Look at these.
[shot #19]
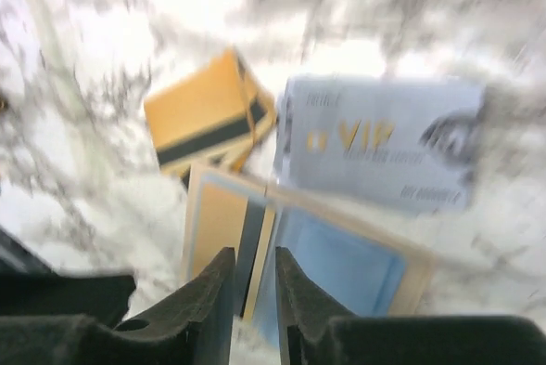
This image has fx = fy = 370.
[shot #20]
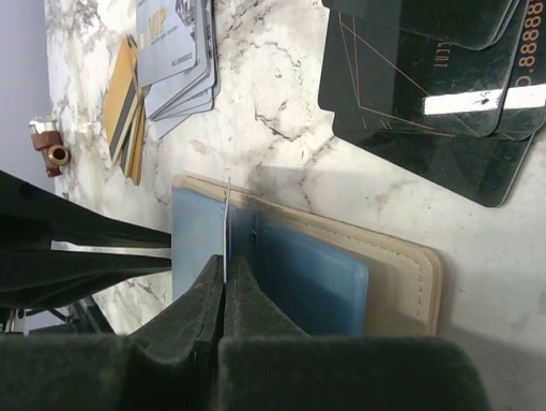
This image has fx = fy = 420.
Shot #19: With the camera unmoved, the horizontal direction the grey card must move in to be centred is left.
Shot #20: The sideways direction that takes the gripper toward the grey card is left.
